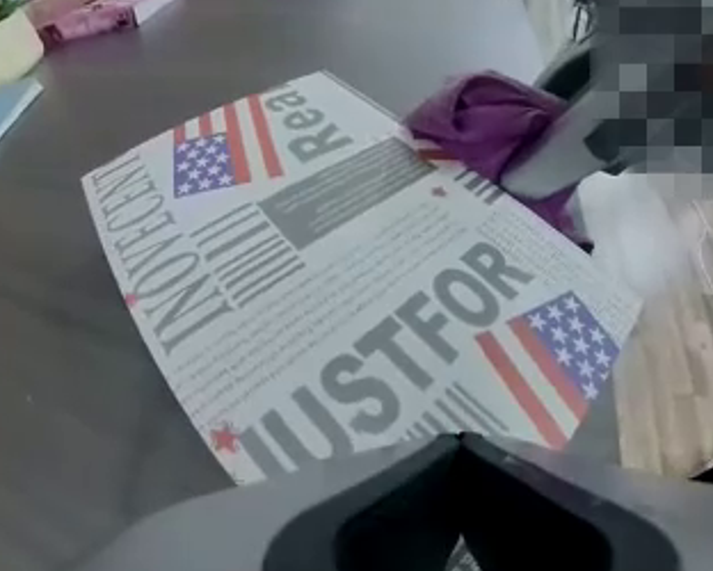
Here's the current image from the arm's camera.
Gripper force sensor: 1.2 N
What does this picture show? A sheet printed with bold lettering, stars and American flag designs lies on a dark tabletop, with a purple cloth at its edge and gripper parts in view.
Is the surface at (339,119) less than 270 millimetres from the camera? Yep
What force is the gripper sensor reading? The gripper force sensor reads 1.2 N.
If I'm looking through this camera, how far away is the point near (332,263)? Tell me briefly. It's 144 millimetres away.
